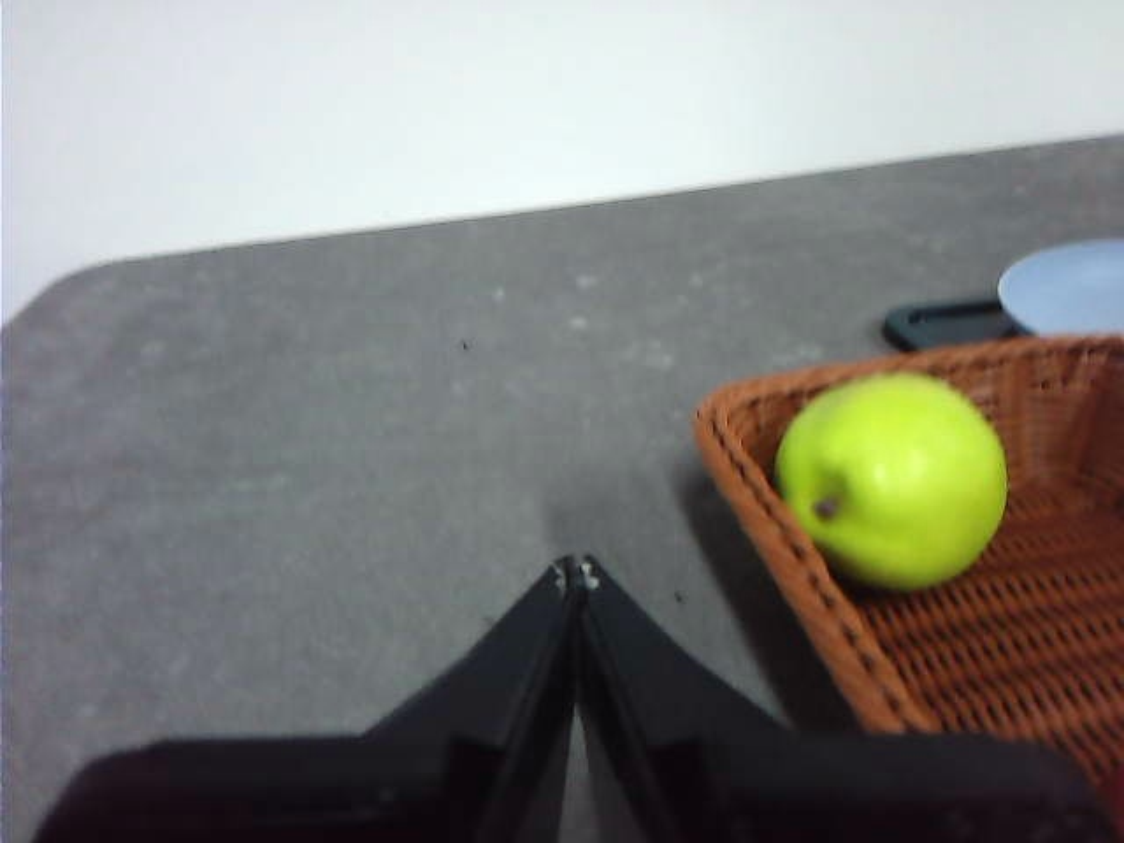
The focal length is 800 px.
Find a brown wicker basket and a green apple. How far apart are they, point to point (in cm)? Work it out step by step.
Brown wicker basket: pixel (1008, 650), depth ≈ 26.1 cm
Green apple: pixel (891, 466), depth ≈ 24.7 cm
Difference in the image plane ≈ 7.4 cm
Depth difference = 26.1 − 24.7 = 1.4 cm
Distance = √(difference in the image plane² + depth difference²) = √(7.4² + 1.4²) = 7.5 cm
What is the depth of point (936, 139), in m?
0.803
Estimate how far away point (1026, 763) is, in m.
0.054
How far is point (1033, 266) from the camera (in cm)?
48.9
